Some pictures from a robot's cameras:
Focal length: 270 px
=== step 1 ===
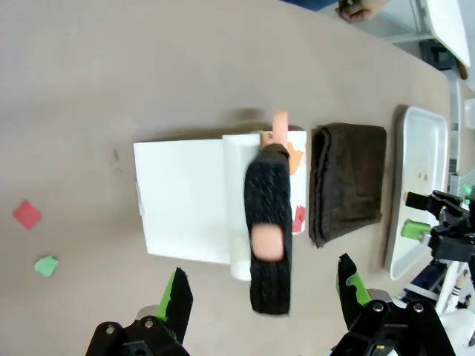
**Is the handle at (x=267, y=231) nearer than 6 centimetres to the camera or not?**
no

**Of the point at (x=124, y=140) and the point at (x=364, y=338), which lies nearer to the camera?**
the point at (x=364, y=338)

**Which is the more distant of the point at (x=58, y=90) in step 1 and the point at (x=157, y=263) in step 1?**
the point at (x=157, y=263) in step 1

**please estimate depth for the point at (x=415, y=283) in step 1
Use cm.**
185 centimetres

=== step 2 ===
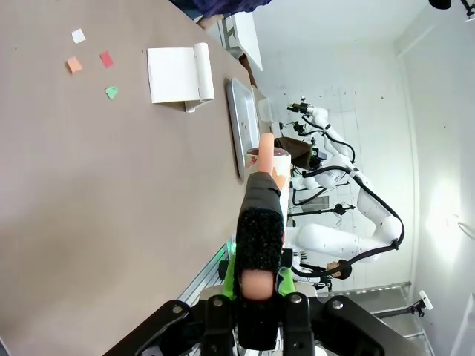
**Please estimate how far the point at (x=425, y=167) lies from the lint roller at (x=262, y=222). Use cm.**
405 centimetres

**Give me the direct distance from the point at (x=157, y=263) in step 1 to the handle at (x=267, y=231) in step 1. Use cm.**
17 centimetres

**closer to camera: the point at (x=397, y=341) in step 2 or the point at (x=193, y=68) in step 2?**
the point at (x=397, y=341) in step 2

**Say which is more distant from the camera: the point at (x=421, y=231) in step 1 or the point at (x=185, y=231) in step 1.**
the point at (x=421, y=231) in step 1

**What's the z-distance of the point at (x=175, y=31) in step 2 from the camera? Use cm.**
53 centimetres

